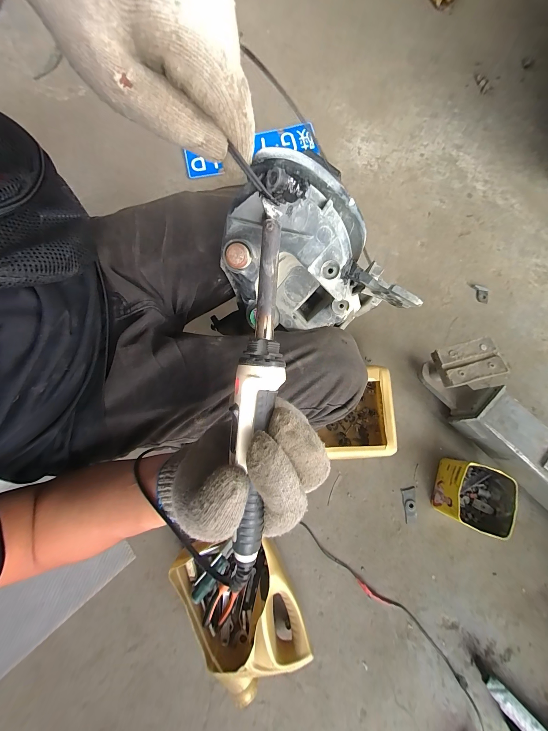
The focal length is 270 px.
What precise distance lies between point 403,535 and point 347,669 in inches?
12.28

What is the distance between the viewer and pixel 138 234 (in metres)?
0.326

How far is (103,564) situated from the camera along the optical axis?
63.7cm

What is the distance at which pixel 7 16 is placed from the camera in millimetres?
966

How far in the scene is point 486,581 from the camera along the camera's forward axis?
24.28 inches

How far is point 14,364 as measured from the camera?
0.239 metres

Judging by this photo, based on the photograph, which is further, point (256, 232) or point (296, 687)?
point (296, 687)

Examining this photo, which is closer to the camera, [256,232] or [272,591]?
[256,232]

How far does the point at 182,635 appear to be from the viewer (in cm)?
61.8

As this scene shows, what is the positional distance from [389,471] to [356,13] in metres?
1.645

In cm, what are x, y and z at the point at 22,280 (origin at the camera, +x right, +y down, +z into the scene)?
(-19.6, -6.6, 21.0)

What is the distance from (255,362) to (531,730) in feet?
3.119

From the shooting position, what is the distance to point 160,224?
0.321m

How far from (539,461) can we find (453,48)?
140.8cm

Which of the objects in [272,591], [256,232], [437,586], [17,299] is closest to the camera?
[256,232]

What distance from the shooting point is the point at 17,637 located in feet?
1.919

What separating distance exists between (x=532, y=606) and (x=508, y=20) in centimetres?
190.7

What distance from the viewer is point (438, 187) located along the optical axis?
85.2cm

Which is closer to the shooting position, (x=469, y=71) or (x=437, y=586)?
(x=437, y=586)

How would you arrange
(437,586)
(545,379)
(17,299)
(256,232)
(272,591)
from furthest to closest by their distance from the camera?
(545,379) → (437,586) → (272,591) → (17,299) → (256,232)

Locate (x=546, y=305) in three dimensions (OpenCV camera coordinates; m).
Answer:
(0.777, -0.172, 0.766)

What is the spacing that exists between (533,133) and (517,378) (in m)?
0.861

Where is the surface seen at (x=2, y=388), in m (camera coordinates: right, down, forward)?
(-0.239, 0.020, 0.236)
